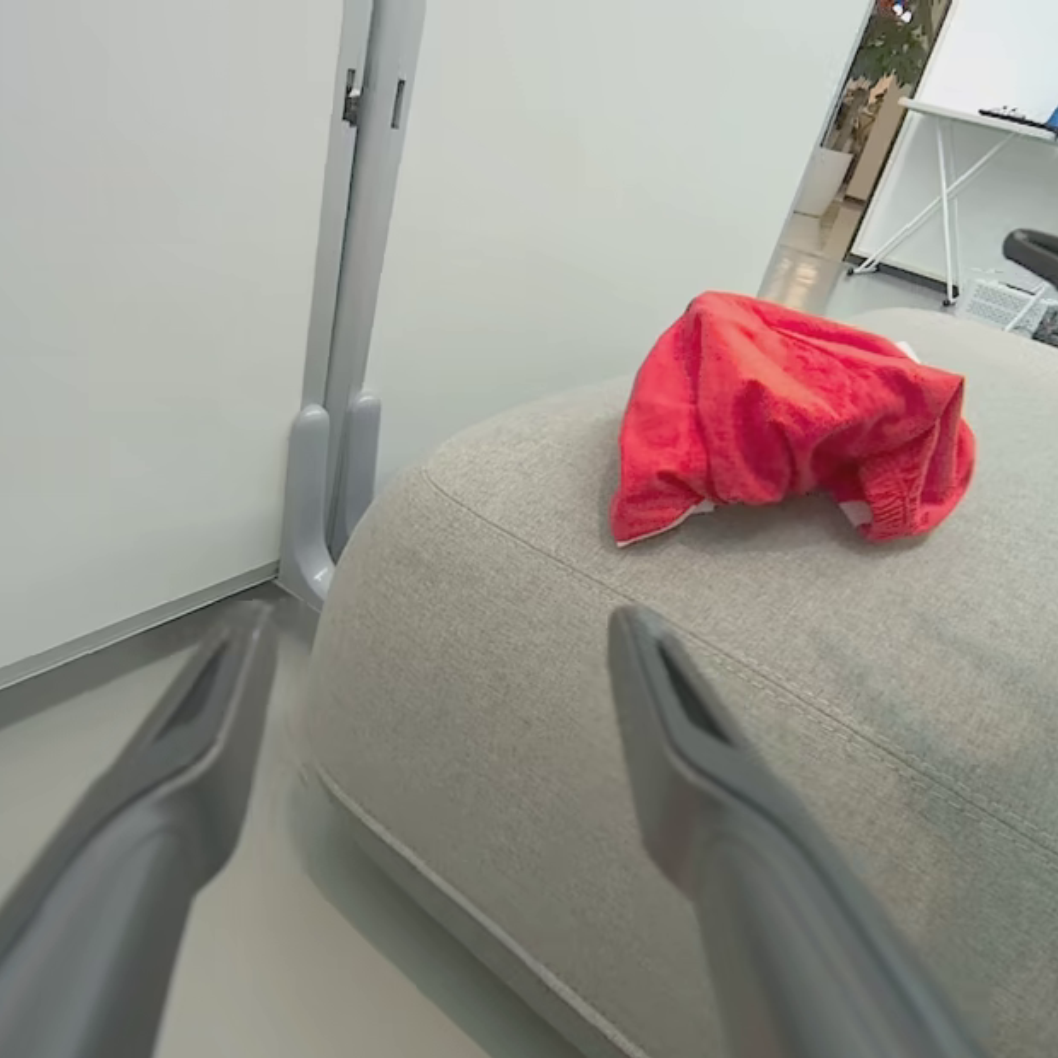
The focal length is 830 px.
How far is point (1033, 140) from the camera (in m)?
3.298
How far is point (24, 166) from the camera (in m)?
0.472
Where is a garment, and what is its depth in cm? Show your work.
Location: (784, 403)
Edges: (623, 419), (961, 414)
Span in the image = sqrt((961 - 623)^2 + (419 - 414)^2) = 338 px
Actual span: about 15.6 cm
Depth = focal length * actual span / span in the image = 830 * 15.6 / 338 = 38.3 cm
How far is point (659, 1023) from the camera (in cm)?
41.6
